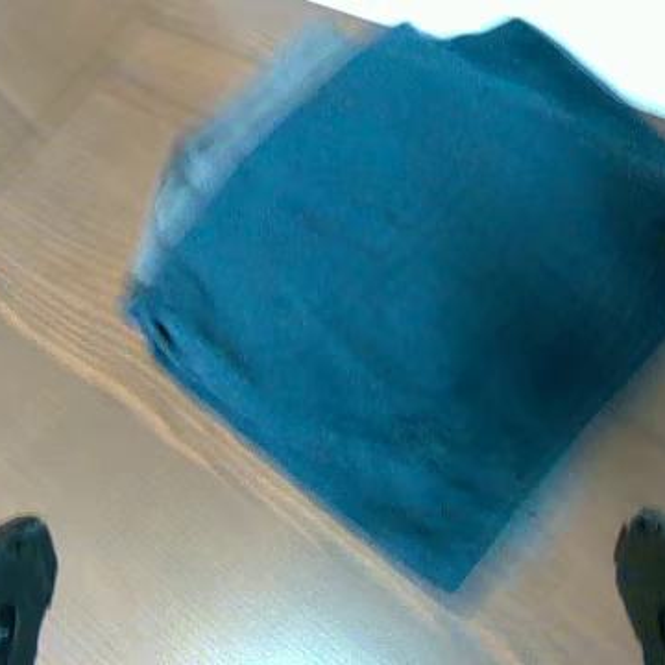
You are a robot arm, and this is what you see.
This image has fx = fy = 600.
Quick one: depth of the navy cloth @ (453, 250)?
34.0cm

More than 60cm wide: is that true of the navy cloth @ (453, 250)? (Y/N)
N

